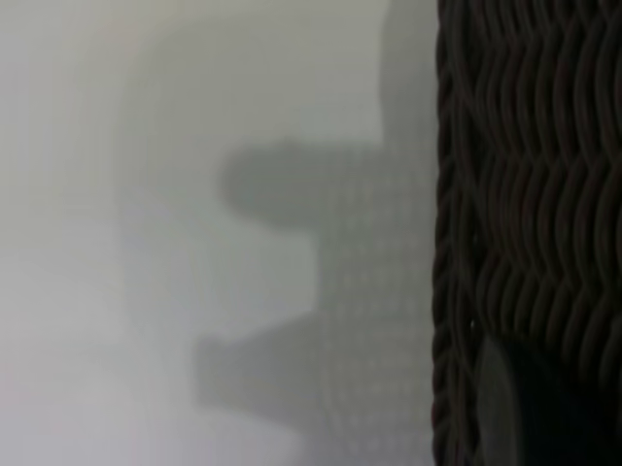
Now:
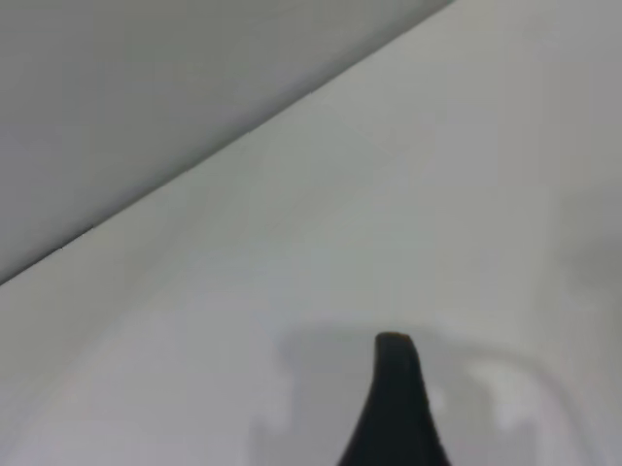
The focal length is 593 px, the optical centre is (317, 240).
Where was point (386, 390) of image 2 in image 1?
on the gripper
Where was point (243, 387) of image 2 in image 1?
[28, 230]
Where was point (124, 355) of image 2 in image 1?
out of view
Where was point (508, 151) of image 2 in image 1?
out of view
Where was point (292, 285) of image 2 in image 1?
[118, 77]
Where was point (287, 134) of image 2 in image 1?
out of view
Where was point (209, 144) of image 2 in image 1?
out of view
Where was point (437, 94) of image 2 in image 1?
out of view
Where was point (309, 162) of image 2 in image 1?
out of view
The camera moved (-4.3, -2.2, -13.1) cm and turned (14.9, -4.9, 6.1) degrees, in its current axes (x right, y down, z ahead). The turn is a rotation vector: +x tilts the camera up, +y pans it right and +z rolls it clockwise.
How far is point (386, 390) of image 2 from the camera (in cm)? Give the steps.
In image 1: it moves with the camera, so can't triangulate
Depth ≈ 10.1 cm
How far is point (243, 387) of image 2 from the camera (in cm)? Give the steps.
In image 1: (28, 230)
Lens distortion: small
Without the rotation = (28, 230) rotated by (-14.9, 4.9, -6.1) degrees = (88, 413)
Shift in x = 88 - 243 = -155 px
Pixels from centre = 88 - 317 = -229 px
Depth = (focal length × move right - pixels from centre × move ahead) / shift = (593 × (-4.3) - (-229) × (-13.1)) / (-155) = (-2549.9 - 2999.9) / (-155) = -5549.8 / (-155) = 35.8 cm
